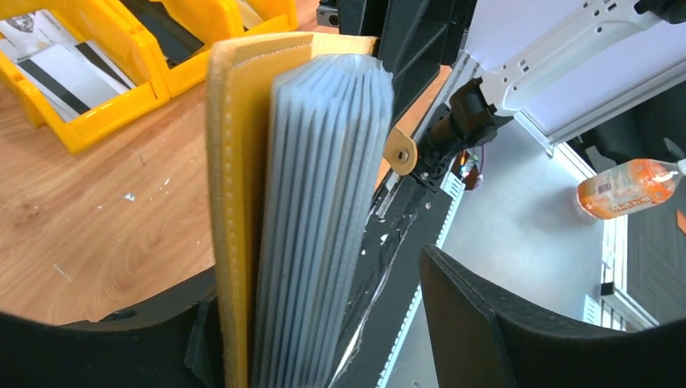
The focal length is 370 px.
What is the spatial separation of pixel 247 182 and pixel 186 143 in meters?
0.419

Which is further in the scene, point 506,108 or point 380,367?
point 506,108

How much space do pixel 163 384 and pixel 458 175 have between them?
647mm

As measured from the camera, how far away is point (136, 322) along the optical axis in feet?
0.217

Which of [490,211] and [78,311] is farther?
[490,211]

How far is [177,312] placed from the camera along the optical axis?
7.5 cm

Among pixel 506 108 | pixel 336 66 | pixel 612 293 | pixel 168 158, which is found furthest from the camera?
pixel 612 293

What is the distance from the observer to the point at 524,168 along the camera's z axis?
2.534ft

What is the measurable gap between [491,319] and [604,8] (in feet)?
1.553

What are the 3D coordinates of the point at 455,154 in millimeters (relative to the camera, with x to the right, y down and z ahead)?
(199, -69, 651)

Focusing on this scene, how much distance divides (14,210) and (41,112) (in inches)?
3.79

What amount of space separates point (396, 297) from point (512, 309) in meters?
0.438

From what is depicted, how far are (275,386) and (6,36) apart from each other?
0.500 meters

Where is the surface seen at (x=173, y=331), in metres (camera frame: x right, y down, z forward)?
(-0.031, 0.025, 0.067)

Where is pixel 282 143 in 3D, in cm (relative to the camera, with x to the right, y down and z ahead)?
(-1.1, -0.9, 6.5)

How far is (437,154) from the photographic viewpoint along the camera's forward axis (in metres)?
0.630

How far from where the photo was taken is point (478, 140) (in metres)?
0.564

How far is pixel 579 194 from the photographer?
82.1 cm

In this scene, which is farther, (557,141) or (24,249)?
(557,141)

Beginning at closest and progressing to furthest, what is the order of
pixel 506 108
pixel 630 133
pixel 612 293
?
pixel 506 108
pixel 612 293
pixel 630 133

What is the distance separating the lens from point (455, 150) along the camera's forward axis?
615 millimetres

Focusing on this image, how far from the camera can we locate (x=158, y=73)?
40.4 cm

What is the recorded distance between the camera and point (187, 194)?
423 mm
